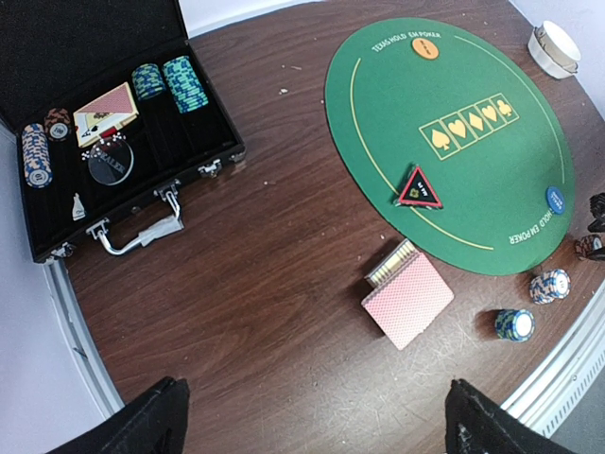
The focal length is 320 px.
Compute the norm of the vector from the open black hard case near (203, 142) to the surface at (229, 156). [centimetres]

3.9 centimetres

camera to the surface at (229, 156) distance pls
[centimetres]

35.1 centimetres

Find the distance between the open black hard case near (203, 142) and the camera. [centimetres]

35.2 centimetres

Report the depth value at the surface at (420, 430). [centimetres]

32.3 centimetres

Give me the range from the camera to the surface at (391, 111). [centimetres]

41.8 centimetres

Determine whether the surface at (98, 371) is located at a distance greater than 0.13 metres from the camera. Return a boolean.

true

